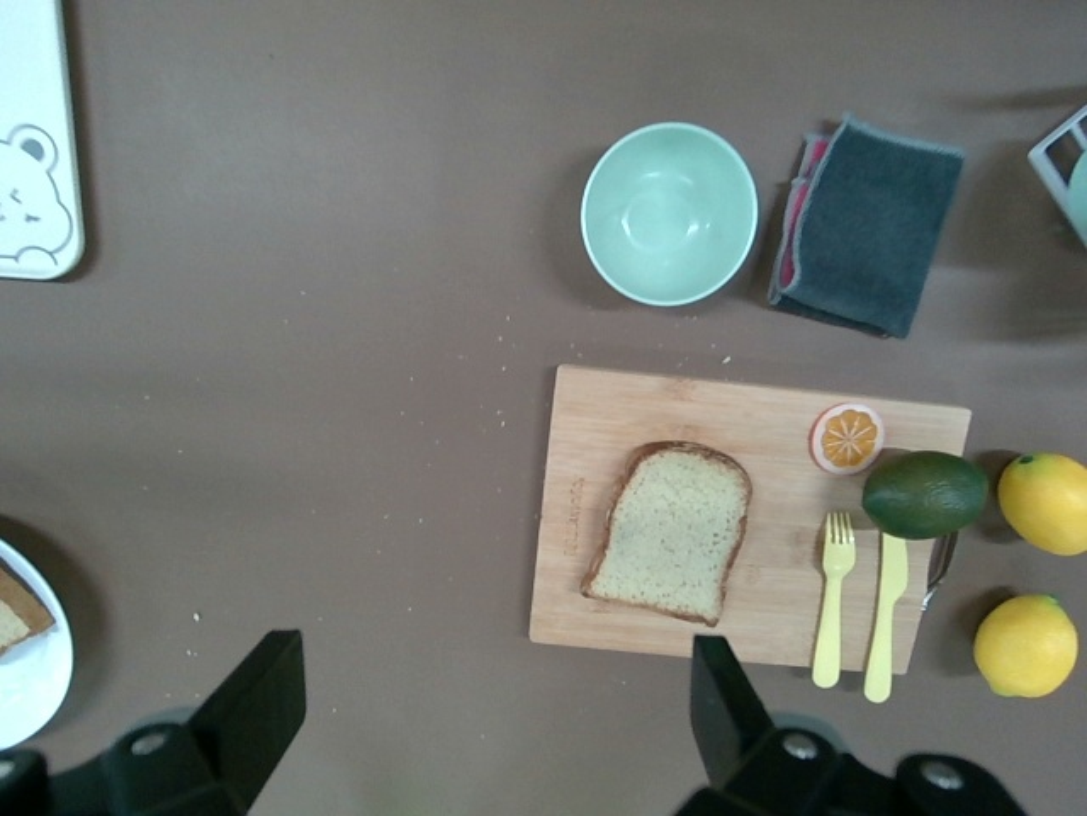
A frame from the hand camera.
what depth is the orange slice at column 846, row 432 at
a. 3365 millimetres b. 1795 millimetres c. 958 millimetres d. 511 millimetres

d

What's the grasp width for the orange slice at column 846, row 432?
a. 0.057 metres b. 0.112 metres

a

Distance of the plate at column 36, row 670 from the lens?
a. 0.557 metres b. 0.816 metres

a

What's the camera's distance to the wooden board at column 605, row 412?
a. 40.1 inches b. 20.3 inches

b

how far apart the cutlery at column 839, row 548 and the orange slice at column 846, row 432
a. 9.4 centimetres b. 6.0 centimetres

a

